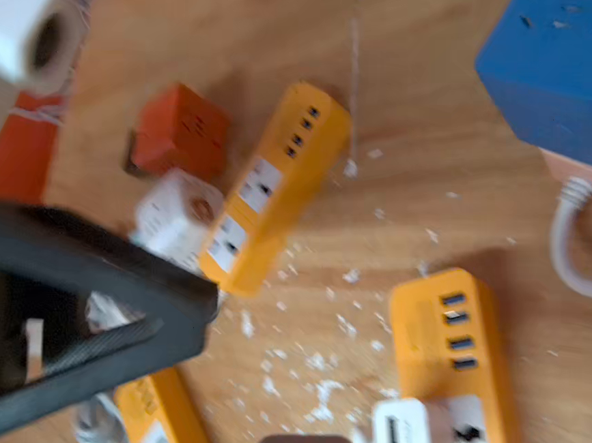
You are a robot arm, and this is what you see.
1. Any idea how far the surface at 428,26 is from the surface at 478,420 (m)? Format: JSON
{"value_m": 0.252}
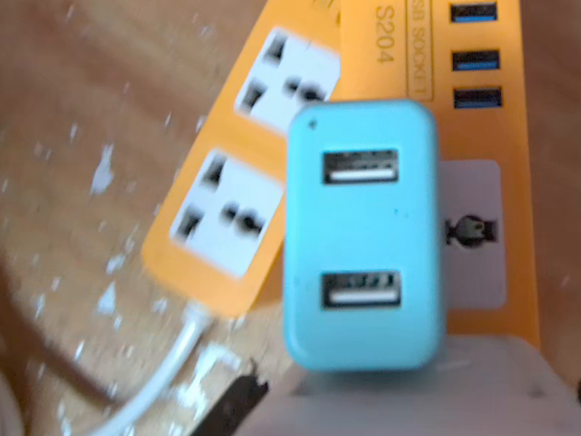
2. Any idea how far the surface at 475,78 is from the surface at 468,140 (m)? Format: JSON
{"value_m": 0.016}
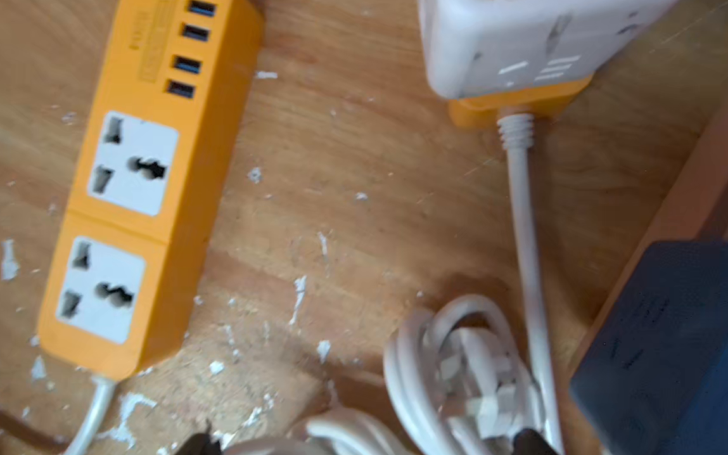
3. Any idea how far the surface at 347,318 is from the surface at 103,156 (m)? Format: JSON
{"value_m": 0.120}
